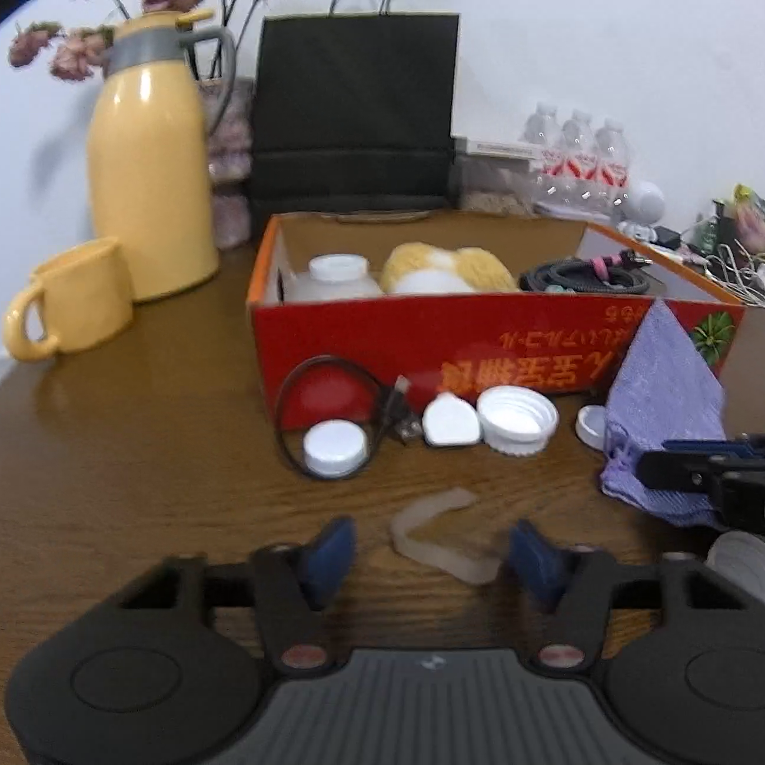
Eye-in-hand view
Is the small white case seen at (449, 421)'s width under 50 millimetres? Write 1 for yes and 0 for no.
1
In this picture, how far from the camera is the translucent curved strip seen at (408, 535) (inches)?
6.9
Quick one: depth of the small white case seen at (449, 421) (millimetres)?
216
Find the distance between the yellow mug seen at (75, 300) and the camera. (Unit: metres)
0.261
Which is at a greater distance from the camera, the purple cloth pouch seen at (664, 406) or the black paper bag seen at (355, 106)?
black paper bag
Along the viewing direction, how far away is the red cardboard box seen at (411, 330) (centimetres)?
19.9
